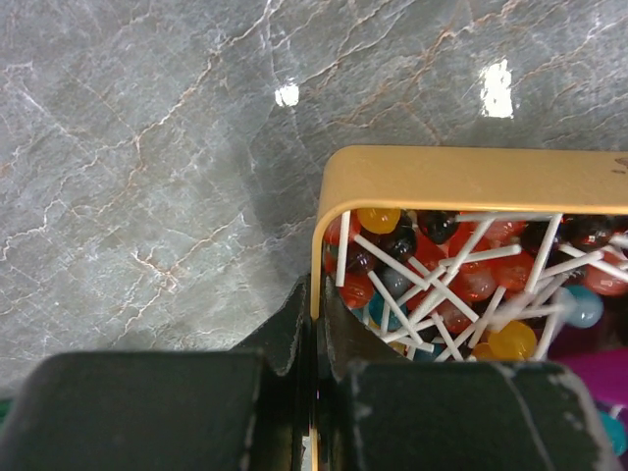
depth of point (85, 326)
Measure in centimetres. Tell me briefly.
In camera coordinates, point (85, 326) has a depth of 17.5 cm.

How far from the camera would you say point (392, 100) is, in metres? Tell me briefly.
Point (392, 100) lies at roughly 0.122 m from the camera.

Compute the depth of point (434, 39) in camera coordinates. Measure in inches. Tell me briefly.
The camera sees point (434, 39) at a depth of 4.5 in.

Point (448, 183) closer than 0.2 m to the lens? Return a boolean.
true

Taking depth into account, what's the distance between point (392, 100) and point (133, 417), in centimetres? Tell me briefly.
A straight line from point (392, 100) to point (133, 417) would be 11.4 cm long.

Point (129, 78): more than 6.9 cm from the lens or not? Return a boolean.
true

